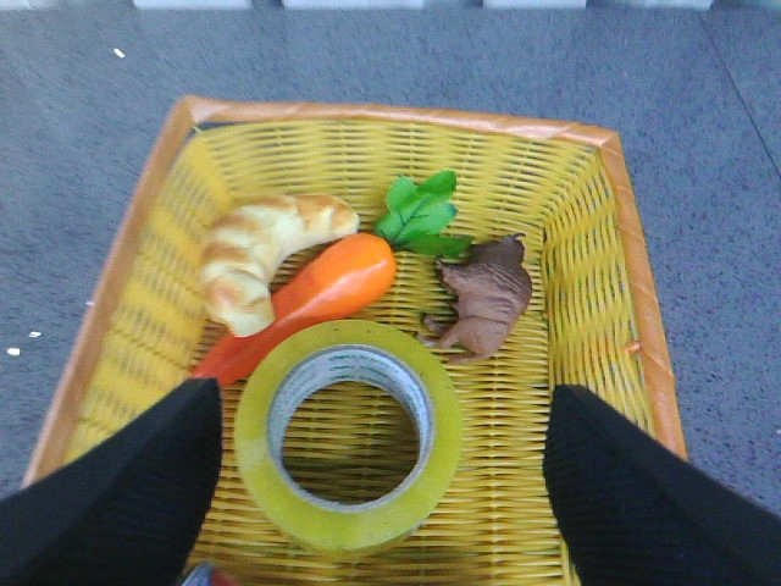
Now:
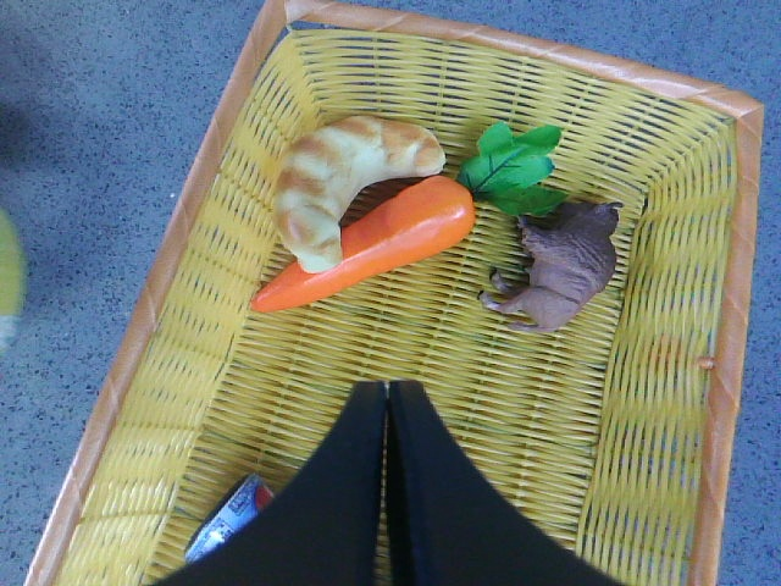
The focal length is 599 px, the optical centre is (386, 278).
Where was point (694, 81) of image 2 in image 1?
[556, 122]
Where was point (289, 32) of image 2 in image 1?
[197, 132]
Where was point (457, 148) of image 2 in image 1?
[368, 216]
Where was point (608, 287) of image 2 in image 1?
[530, 310]
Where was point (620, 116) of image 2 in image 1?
[504, 163]
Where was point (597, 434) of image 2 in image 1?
hidden
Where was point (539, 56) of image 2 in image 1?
[424, 122]
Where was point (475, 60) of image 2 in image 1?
[369, 134]
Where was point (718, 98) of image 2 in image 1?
[579, 133]
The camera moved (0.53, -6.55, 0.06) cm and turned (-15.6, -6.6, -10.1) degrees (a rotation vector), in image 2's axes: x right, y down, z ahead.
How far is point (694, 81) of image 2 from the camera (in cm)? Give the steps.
Same point in image 1: (556, 122)
Lens distortion: small
Without the rotation = (556, 122) rotated by (15.6, 6.6, 10.1) degrees = (703, -36)
Shift in y = -36 - 81 = -117 px
Pixels from centre = -36 - 278 = -314 px
Depth = (focal length × move down - pixels from centre × move ahead) / shift = (599 × (-6.55) - (-314) × 0.06) / (-117) = (-3923.45 - (-18.84)) / (-117) = -3904.61 / (-117) = 33.4 cm
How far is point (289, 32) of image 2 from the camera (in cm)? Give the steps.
Same point in image 1: (197, 132)
Lens distortion: small
Without the rotation = (197, 132) rotated by (15.6, 6.6, 10.1) degrees = (299, -79)
Shift in y = -79 - 32 = -111 px
Pixels from centre = -79 - 278 = -357 px
Depth = (focal length × move down - pixels from centre × move ahead) / shift = (599 × (-6.55) - (-357) × 0.06) / (-111) = (-3923.45 - (-21.42)) / (-111) = -3902.03 / (-111) = 35.2 cm
